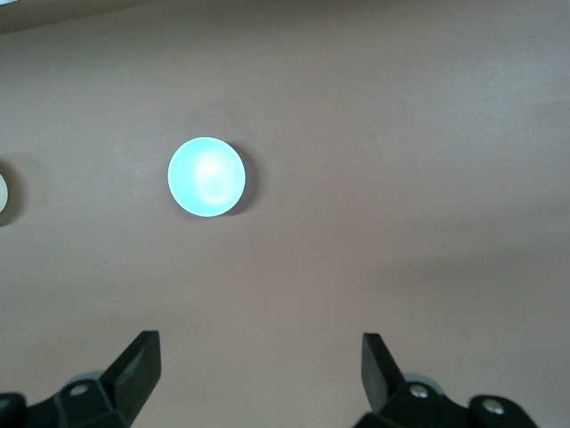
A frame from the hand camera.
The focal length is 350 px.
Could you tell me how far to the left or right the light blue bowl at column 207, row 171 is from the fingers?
Relative to the jaws, the side-to-side position of the light blue bowl at column 207, row 171 is 11.5 centimetres to the left.

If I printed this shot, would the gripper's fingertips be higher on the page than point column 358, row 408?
Yes.

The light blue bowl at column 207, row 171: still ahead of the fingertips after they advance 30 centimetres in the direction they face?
yes

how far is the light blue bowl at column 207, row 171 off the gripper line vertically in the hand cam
The TCP, moving up or down in the tool frame to center on the light blue bowl at column 207, row 171, needs to go 8.4 centimetres up.

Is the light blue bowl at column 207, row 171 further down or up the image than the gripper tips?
The light blue bowl at column 207, row 171 is further up in the image.

